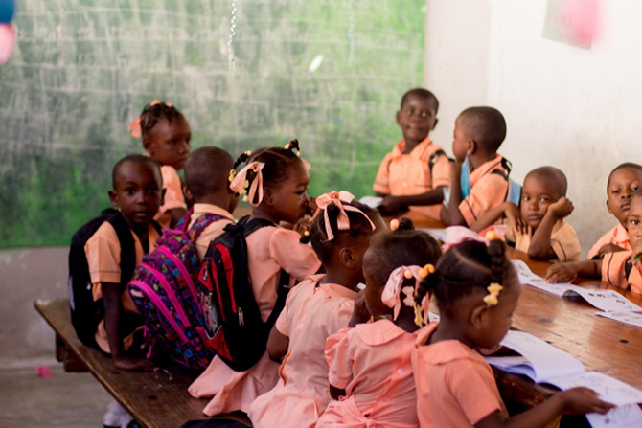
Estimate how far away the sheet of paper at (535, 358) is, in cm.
212.1
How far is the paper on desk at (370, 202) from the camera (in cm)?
464.6
